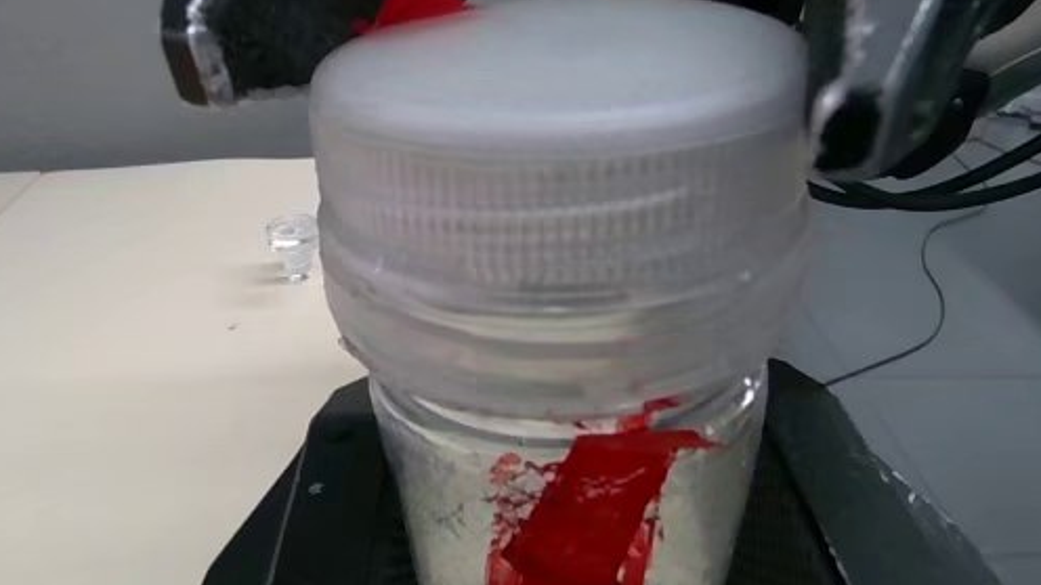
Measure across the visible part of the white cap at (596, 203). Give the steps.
Actual span: about 3.4 cm
Endpoints: (322, 210), (805, 198)
Span in pixels = sqrt((805 - 322)^2 + (210 - 198)^2) = 483 px
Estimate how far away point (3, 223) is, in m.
0.544
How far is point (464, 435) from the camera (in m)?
0.061
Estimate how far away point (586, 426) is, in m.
0.059
